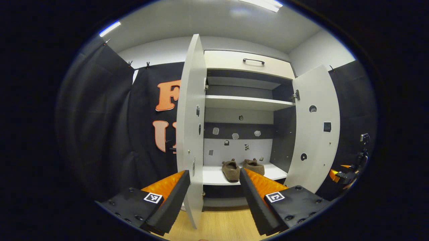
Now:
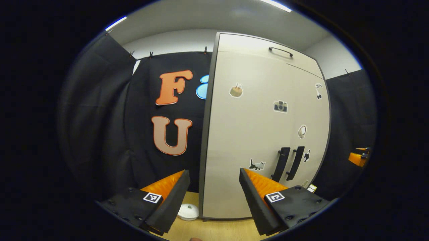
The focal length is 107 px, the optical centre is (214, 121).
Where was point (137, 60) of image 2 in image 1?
[135, 70]
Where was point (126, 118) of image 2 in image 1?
[130, 123]
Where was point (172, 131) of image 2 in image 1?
[171, 133]
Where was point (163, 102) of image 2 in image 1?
[162, 108]
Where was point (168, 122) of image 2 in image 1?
[167, 125]
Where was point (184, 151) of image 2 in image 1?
hidden
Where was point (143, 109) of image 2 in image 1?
[145, 114]
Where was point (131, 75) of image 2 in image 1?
[131, 84]
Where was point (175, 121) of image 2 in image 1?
[173, 124]
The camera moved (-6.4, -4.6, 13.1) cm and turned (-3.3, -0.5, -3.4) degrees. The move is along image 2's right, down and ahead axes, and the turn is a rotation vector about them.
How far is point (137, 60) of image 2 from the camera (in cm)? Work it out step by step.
Same point in image 1: (135, 70)
Lens distortion: too large to triangulate
Estimated depth: about 76.2 cm
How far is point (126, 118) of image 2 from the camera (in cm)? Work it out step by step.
Same point in image 1: (130, 123)
Lens distortion: too large to triangulate
Estimated depth: about 65.7 cm
